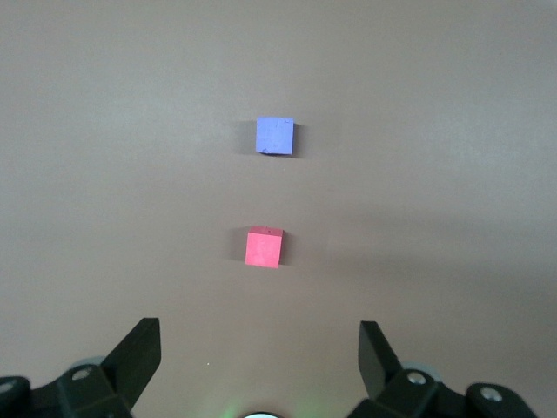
Locate a pinkish-red cube with one point.
(264, 247)
Estimate the camera's range to the purple-blue cube. Give it in meters. Leave out the unit.
0.566
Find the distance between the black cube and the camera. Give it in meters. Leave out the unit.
can't see any black cube
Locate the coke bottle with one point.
not in frame
What distance is there between the surface at (118, 326) and the surface at (473, 150) in meters? Leave out the unit.
0.778
